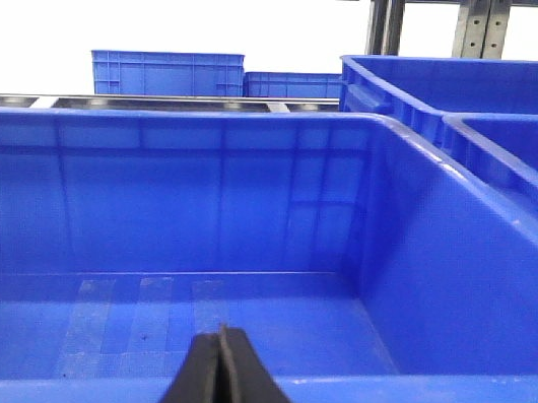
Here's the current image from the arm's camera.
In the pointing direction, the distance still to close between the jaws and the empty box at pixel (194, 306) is 27.4 centimetres.
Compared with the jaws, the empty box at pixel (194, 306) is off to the left.
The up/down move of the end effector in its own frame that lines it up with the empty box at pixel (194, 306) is 13.5 centimetres down.
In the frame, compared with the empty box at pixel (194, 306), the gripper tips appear lower.
